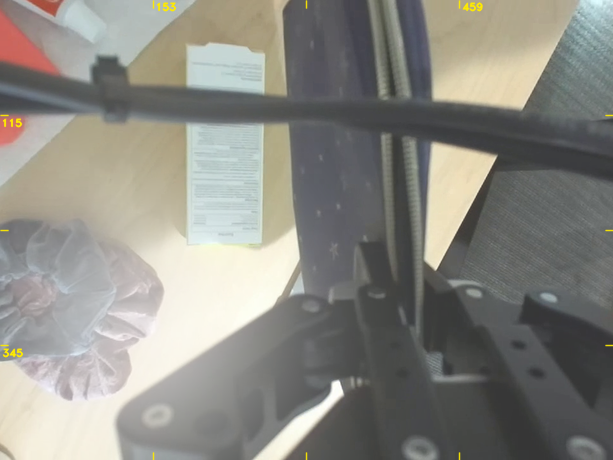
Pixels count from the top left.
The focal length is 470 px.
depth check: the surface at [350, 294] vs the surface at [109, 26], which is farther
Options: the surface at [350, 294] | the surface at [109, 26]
the surface at [109, 26]
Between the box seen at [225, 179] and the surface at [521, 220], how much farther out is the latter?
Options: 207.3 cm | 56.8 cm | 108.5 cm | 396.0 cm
108.5 cm
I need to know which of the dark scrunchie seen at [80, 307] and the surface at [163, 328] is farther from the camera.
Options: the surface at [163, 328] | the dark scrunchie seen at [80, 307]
the surface at [163, 328]
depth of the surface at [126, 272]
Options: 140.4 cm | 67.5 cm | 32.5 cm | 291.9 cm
32.5 cm
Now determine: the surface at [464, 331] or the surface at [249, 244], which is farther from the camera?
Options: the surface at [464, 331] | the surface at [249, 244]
the surface at [249, 244]
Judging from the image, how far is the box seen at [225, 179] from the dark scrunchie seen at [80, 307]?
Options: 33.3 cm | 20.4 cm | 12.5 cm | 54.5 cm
12.5 cm
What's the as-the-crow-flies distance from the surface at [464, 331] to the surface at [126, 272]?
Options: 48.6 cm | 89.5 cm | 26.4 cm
26.4 cm
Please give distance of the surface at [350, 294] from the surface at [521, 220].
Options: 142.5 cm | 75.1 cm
142.5 cm
